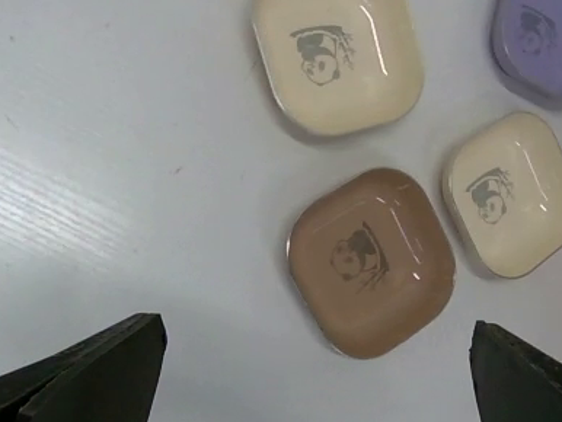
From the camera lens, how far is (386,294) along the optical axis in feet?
1.663

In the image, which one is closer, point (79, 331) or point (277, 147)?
point (79, 331)

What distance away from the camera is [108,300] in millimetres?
429

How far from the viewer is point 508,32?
1.887 ft

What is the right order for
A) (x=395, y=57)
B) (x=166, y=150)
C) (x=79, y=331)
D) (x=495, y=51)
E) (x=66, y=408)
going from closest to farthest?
(x=66, y=408)
(x=79, y=331)
(x=166, y=150)
(x=395, y=57)
(x=495, y=51)

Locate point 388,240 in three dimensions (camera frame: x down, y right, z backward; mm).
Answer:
(27, 97, -510)

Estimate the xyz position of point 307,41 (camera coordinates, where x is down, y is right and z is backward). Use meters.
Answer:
(-0.142, 0.024, -0.500)

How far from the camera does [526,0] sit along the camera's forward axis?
1.921 feet

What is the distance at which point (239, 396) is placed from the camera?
1.495ft

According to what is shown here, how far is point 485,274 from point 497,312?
0.041 metres

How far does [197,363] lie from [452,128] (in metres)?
0.319

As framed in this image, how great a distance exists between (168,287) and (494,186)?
0.330 meters

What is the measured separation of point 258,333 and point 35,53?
26.2 cm

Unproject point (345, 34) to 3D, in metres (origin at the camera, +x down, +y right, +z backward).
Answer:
(-0.153, 0.058, -0.512)

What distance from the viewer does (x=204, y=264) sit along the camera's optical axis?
0.455 metres

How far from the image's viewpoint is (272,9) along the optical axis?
1.611 feet

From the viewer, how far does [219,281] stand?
1.501ft

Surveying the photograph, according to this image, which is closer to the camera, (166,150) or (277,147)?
(166,150)

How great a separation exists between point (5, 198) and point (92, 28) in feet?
0.451

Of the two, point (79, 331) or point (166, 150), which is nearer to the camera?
point (79, 331)

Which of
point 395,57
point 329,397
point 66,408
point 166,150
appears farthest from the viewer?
point 395,57

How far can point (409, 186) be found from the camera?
1.611 feet

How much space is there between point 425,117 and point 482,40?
107 mm
